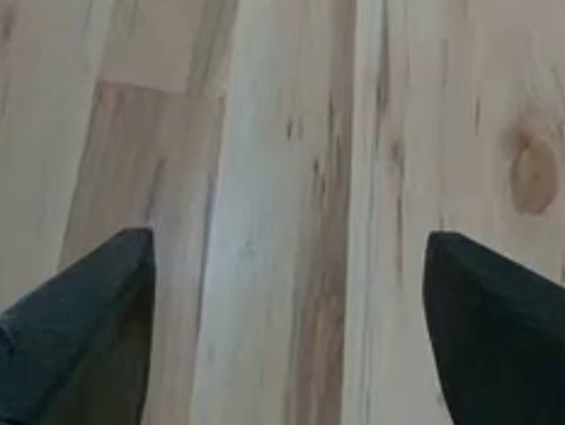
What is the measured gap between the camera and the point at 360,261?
0.258 meters

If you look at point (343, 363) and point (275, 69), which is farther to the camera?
point (275, 69)

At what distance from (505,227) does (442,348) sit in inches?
7.09

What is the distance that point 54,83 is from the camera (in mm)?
256

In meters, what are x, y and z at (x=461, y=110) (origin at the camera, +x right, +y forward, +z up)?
(0.064, 0.286, 0.037)

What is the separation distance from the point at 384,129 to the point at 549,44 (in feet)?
0.268

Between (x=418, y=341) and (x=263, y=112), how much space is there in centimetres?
9.0

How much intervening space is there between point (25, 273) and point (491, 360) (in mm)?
175

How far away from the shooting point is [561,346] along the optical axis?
0.250 ft

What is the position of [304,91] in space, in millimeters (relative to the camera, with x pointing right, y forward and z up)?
(7, 275, 43)

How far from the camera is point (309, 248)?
25.6 centimetres

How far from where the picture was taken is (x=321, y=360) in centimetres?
24.5

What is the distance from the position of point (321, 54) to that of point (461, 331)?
0.650ft

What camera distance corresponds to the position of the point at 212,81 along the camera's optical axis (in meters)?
0.269

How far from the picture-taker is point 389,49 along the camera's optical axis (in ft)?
0.946

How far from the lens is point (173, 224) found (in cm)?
24.9

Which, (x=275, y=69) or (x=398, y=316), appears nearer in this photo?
(x=398, y=316)

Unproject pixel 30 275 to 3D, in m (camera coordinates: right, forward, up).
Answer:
(-0.076, 0.234, -0.019)

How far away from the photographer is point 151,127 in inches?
10.15

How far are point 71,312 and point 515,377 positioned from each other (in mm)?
46
